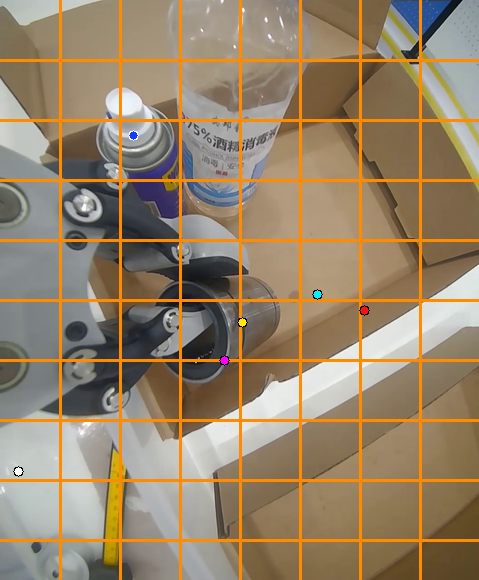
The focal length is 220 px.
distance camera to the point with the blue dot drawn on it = 105 millimetres
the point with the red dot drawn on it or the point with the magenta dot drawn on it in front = the point with the magenta dot drawn on it
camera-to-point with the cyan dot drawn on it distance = 217 millimetres
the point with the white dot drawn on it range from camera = 167 millimetres
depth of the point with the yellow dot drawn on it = 119 millimetres
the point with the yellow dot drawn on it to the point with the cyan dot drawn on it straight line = 128 millimetres
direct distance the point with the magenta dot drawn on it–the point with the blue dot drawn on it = 123 millimetres
